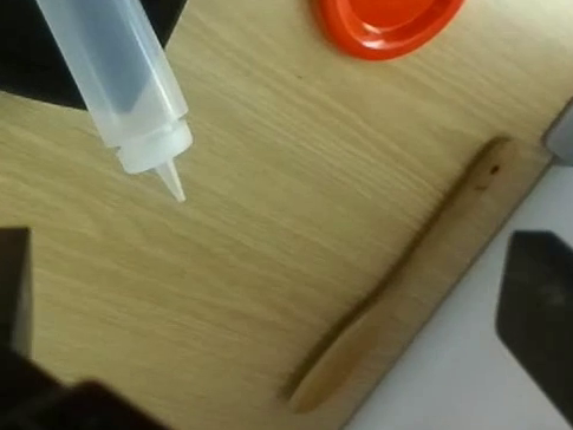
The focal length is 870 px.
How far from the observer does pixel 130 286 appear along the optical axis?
64.9 cm

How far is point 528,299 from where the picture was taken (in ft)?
0.54

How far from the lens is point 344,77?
25.74 inches

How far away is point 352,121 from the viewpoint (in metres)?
0.68

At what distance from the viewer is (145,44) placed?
444 mm

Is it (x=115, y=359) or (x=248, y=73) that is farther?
(x=115, y=359)

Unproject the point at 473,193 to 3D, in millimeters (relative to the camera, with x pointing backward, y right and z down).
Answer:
(-779, 153, -20)

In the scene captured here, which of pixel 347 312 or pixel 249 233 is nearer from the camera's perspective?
pixel 249 233

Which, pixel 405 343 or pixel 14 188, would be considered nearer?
pixel 14 188

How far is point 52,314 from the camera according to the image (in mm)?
622

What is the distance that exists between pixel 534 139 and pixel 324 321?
240 millimetres

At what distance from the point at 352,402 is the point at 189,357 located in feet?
0.69

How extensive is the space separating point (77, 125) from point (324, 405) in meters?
0.40

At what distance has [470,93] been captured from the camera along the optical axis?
0.73 m

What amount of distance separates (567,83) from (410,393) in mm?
315

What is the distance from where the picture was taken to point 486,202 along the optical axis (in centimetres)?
79.8

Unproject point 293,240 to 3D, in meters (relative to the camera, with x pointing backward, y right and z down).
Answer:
(-0.714, 0.004, 0.020)

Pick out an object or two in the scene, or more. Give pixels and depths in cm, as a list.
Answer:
- translucent sauce bottle (105, 11): 43.1 cm
- wooden spatula (417, 277): 80.0 cm
